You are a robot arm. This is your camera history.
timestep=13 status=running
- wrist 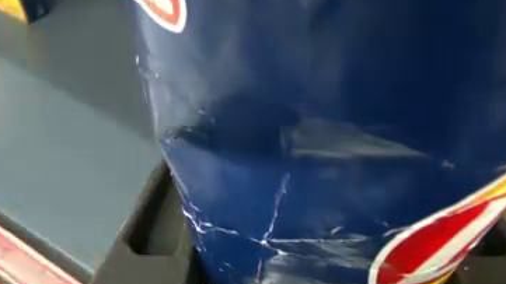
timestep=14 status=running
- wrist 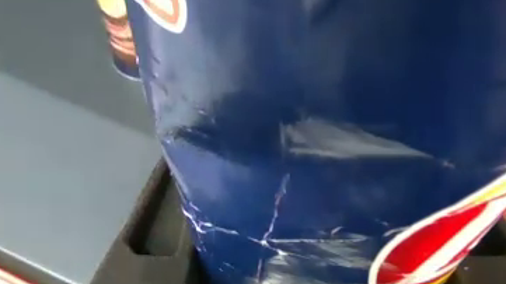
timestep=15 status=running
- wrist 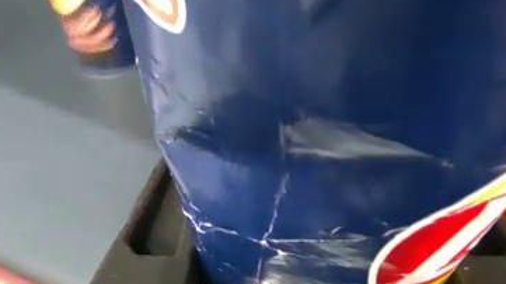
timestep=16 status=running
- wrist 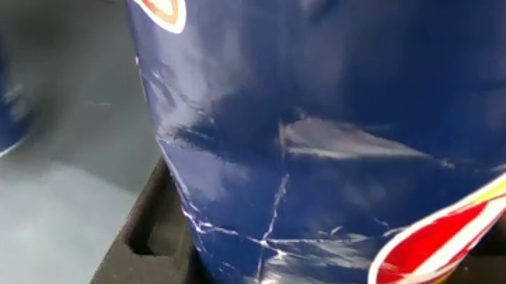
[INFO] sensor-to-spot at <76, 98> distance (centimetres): 37.5
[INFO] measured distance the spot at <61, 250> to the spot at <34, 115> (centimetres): 12.0
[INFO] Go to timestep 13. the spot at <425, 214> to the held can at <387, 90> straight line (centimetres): 2.1
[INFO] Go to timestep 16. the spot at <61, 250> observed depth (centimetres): 30.4
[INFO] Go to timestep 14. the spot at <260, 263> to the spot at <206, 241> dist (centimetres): 1.0
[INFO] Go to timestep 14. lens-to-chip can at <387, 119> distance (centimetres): 4.8
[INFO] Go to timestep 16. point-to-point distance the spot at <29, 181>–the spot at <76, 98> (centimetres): 7.8
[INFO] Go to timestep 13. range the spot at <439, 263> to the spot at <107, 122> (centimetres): 39.5
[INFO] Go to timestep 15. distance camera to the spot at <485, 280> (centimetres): 7.5
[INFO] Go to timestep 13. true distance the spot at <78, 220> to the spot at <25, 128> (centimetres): 11.7
